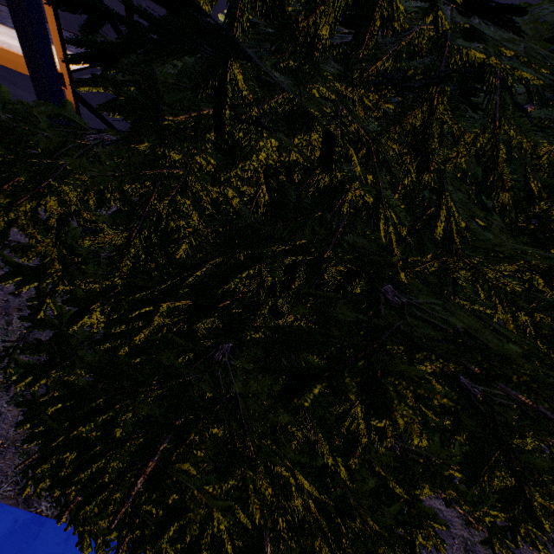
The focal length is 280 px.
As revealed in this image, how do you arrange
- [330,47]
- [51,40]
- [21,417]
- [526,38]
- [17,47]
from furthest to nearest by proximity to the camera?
[51,40] > [17,47] > [21,417] > [526,38] > [330,47]

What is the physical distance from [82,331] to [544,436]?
3.46 metres

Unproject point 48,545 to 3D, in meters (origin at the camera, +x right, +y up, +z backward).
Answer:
(-2.21, -2.61, -2.69)

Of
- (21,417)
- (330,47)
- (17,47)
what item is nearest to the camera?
(330,47)

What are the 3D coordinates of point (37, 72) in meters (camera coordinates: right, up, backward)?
(-2.31, 1.97, -2.67)

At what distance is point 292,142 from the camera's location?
141cm

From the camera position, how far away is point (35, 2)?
2.37m

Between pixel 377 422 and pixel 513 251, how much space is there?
104 cm

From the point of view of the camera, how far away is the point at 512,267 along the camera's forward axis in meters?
1.11

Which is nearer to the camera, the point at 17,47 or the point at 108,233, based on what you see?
the point at 108,233

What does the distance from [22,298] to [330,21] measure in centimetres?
524

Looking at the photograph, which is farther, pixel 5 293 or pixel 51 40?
pixel 51 40

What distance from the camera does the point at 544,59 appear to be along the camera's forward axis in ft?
3.84

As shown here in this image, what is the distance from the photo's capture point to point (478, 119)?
0.95m

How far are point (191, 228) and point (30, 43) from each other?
2978mm

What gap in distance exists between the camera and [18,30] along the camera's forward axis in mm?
2455

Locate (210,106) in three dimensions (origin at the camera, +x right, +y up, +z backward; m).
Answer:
(-0.34, 0.87, -1.41)

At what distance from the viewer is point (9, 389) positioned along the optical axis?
3.42 meters

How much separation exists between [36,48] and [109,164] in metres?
2.70

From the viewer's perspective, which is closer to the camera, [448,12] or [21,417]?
[448,12]

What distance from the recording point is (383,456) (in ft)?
6.08

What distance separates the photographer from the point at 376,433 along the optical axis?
4.69ft

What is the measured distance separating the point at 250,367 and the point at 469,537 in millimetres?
4875
